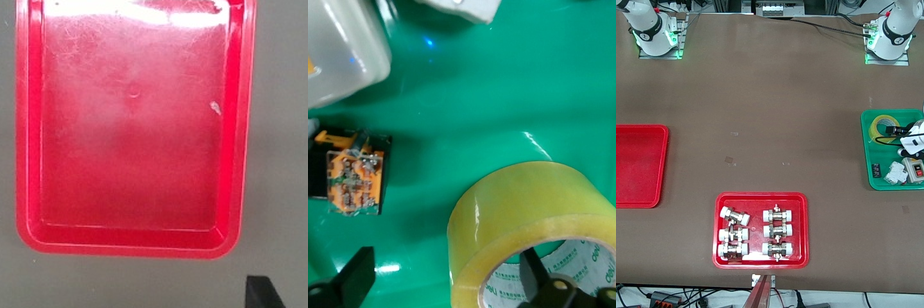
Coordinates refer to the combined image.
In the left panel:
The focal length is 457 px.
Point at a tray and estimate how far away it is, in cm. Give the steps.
Location: (31, 119)
Opposite edges: (16, 107), (249, 116)
Size in the image = √((249 − 16)² + (116 − 107)²) = 233 px
True size ≈ 26.6 cm
Distance from the camera = focal length × true size / size in the image = 457 × 26.6 / 233 = 52.2 cm
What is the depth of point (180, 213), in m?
0.56
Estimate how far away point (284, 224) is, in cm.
56.7
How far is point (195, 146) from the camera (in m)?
0.55
